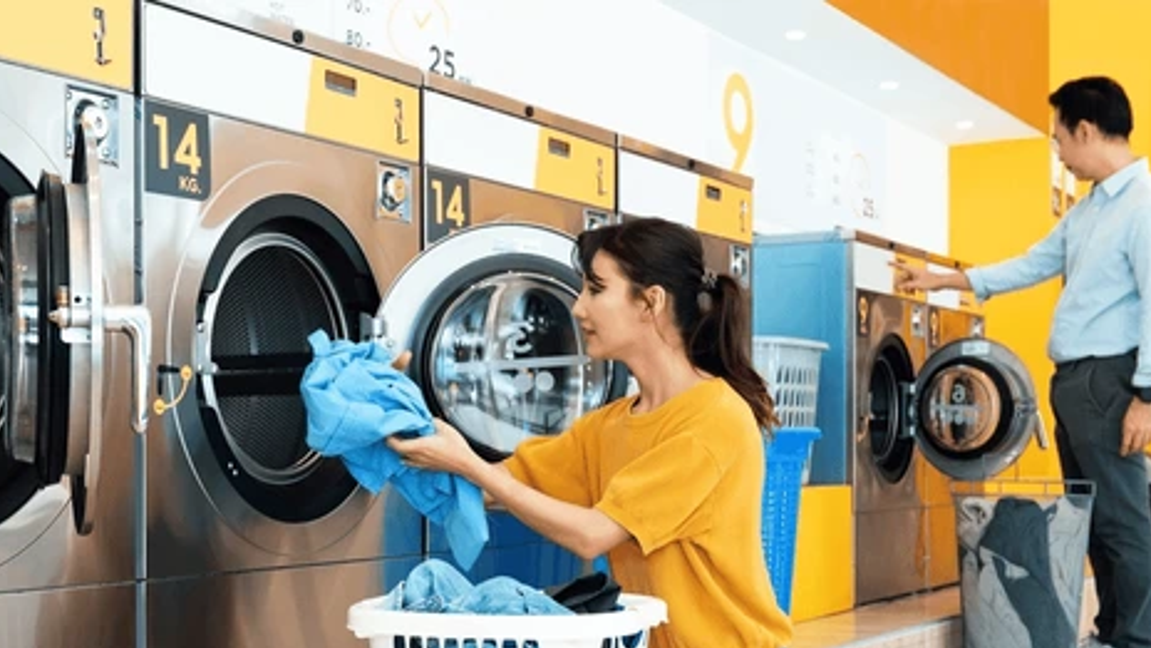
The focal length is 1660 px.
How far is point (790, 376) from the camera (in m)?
4.822
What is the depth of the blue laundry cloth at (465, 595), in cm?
237.9
